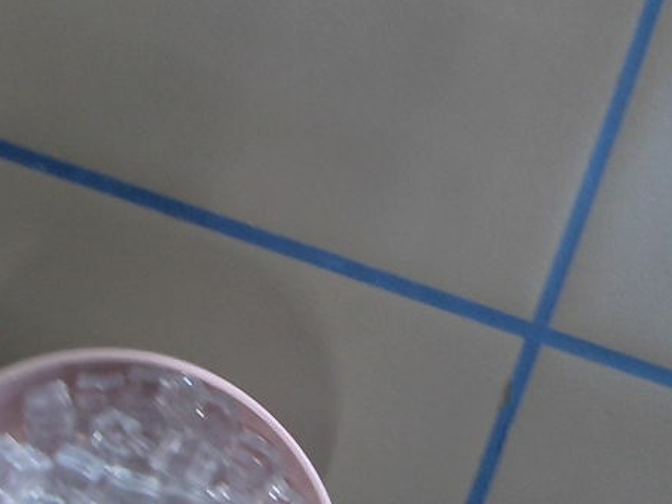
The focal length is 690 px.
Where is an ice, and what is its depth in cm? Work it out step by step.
Pixel: (46, 408)
Endpoints: (49, 382), (49, 451)
Apparent span = 451 - 382 = 69 px
True span ≈ 3.2 cm
Depth = focal length * true span / apparent span = 690 * 3.2 / 69 = 32.0 cm
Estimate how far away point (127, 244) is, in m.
0.378
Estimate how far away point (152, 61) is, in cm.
37.9
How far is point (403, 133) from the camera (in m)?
0.384
